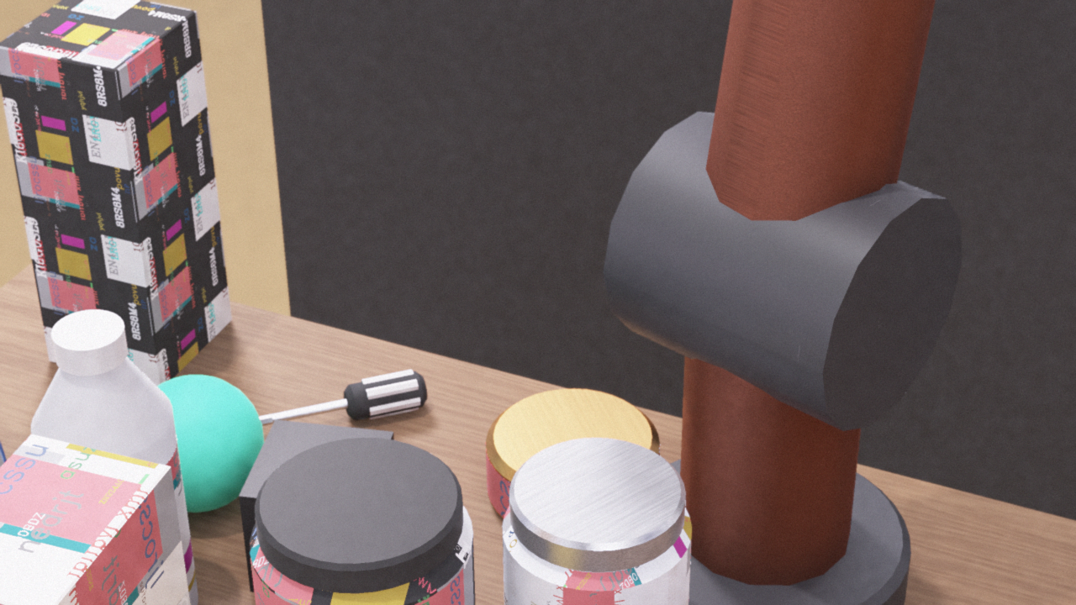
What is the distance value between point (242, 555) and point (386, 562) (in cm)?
22.1

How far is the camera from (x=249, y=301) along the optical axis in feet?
9.07

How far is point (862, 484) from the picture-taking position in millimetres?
935

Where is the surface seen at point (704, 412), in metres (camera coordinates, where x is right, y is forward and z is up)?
(0.071, 0.846, -0.047)

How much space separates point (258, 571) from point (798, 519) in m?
0.24

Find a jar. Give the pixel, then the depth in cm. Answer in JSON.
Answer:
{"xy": [362, 528], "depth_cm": 76.2}

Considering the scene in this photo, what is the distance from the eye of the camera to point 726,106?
78.6 cm

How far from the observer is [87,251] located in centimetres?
102.7

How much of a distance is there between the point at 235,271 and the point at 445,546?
2.10 metres

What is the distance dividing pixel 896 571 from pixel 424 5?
1.895ft

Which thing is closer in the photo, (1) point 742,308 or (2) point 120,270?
(1) point 742,308

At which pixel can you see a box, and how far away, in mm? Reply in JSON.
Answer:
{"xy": [118, 174], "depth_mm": 989}

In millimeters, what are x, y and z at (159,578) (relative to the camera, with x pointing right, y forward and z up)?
(-144, 757, -105)

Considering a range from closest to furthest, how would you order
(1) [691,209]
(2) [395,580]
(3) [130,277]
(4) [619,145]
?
(2) [395,580], (1) [691,209], (3) [130,277], (4) [619,145]

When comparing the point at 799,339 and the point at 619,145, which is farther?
the point at 619,145

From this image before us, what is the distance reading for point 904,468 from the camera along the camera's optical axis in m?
1.34

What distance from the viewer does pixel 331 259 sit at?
4.796ft

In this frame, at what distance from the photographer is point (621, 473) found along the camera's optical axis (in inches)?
31.66

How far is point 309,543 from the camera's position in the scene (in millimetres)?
755
